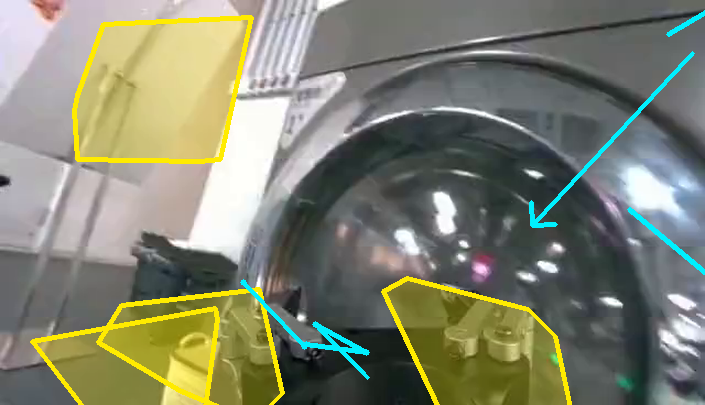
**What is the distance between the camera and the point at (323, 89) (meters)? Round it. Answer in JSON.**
{"result_m": 0.48}

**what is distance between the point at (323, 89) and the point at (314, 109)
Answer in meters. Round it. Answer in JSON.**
{"result_m": 0.03}

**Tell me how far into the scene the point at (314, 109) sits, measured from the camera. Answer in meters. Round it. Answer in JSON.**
{"result_m": 0.48}

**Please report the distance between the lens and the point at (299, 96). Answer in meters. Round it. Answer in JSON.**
{"result_m": 0.51}

